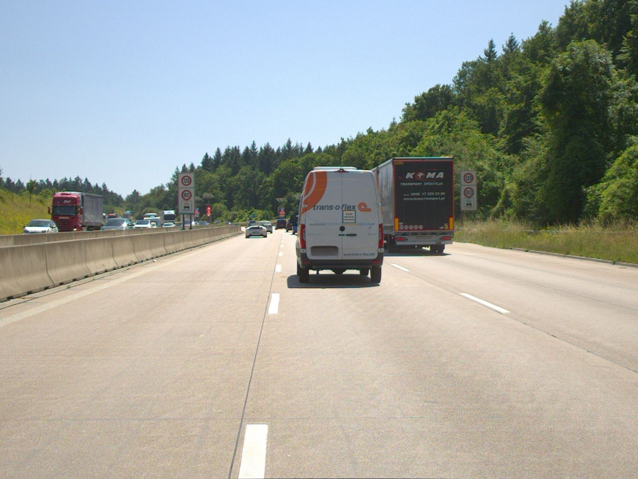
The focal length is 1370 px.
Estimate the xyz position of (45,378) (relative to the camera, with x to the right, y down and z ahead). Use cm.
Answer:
(-259, 130, 1294)

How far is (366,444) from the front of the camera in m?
9.15

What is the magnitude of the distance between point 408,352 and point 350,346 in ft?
3.29

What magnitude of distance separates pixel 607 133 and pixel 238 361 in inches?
2378

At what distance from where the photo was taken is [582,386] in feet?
40.0

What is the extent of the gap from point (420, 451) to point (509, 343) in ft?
25.1

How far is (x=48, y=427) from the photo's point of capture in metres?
9.89

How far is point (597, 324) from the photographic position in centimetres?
1903

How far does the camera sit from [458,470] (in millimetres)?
8162

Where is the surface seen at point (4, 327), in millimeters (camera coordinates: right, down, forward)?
(-4329, 1198, 18877)

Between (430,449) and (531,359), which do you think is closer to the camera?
(430,449)

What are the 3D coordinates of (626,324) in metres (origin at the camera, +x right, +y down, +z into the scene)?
(4.30, 1.18, 19.06)

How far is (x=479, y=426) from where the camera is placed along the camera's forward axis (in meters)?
9.95

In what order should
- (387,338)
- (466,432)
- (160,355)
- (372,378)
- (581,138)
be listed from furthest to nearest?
(581,138)
(387,338)
(160,355)
(372,378)
(466,432)

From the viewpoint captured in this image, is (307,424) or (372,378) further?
(372,378)

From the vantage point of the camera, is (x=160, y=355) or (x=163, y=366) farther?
(x=160, y=355)

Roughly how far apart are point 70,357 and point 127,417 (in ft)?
15.0

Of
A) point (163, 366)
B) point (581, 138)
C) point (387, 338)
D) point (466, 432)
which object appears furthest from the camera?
point (581, 138)

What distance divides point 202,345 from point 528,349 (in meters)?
3.84

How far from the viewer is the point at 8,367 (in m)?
13.9

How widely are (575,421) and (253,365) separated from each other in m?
4.68

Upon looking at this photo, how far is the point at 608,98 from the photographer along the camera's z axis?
234 ft

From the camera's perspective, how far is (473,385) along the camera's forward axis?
1230 centimetres
